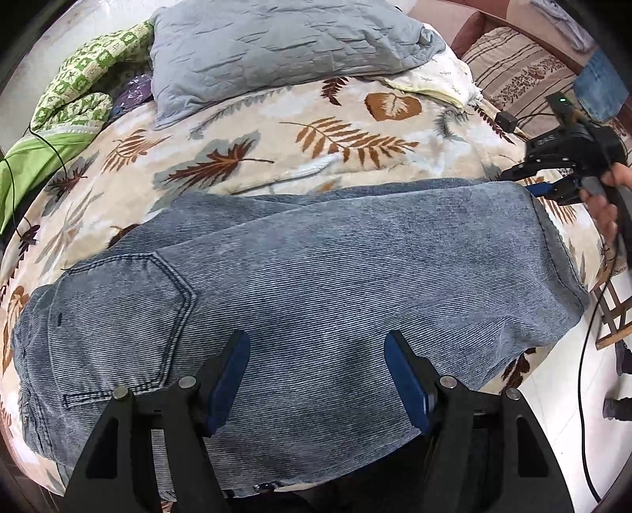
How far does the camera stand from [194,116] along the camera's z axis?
334mm

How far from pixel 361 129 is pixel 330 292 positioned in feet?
0.86

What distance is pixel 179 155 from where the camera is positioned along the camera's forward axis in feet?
0.88

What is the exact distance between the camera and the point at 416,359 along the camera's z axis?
0.283 feet

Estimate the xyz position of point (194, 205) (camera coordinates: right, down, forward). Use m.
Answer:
(-0.101, -0.056, 0.181)

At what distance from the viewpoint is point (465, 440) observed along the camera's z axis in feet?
0.14

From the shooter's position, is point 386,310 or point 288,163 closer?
point 386,310

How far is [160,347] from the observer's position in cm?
12.0

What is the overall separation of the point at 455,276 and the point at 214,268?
160mm

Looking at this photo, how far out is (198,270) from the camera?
0.464ft

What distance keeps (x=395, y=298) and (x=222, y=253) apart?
112 millimetres

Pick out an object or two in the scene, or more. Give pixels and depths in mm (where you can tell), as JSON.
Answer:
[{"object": "wooden stool", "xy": [612, 315]}, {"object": "leaf-patterned blanket", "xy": [316, 137], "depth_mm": 276}, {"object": "black cable", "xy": [580, 395]}, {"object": "grey quilted pillow", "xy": [276, 51]}]

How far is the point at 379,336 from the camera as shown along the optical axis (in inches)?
5.23

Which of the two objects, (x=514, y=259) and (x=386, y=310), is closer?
(x=386, y=310)

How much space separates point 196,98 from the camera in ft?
1.05

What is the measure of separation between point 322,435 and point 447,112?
0.51m

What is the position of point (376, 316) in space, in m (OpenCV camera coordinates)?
(0.036, 0.025, 0.136)

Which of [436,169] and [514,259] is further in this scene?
[436,169]
